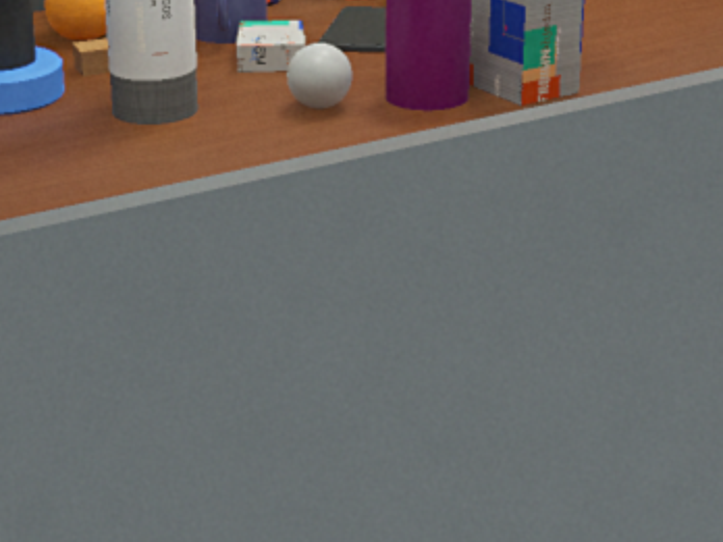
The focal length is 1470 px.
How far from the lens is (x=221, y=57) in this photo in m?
1.44

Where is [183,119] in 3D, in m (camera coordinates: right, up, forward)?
(-0.154, 0.132, 1.264)

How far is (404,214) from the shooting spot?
3.016 ft

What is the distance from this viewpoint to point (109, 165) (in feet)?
3.82

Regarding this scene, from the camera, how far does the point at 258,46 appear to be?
1.38 metres

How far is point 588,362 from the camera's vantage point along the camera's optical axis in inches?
41.55

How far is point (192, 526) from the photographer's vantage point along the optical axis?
92.0 centimetres

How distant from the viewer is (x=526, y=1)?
1253 millimetres

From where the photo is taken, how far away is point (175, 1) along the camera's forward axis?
3.993 ft

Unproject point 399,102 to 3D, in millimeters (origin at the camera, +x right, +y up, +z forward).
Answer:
(33, 147, 1290)

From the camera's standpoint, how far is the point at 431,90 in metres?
1.27

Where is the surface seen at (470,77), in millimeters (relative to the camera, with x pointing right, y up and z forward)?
(98, 176, 1344)
